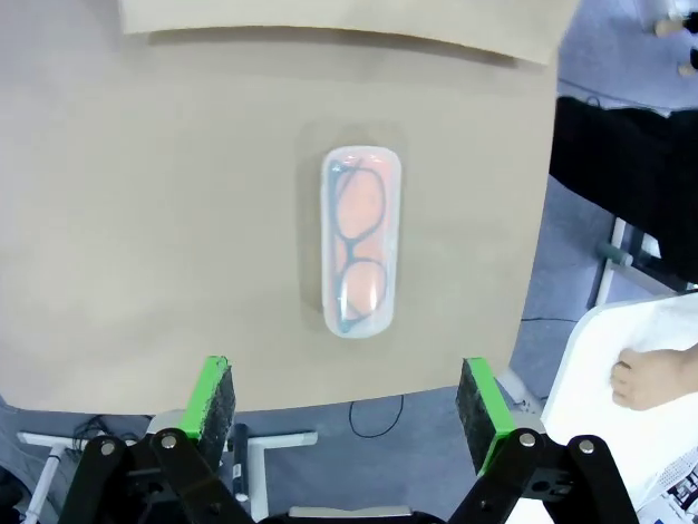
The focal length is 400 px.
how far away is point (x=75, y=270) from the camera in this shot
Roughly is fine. Estimated at 30 centimeters.
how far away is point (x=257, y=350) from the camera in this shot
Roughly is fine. Estimated at 36 centimeters.
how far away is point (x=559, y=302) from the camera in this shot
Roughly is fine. Estimated at 153 centimeters.
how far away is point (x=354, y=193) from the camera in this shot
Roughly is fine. Estimated at 32 centimeters.
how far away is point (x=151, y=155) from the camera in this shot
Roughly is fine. Estimated at 28 centimeters.
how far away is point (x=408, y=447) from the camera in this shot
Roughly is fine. Estimated at 167 centimeters.
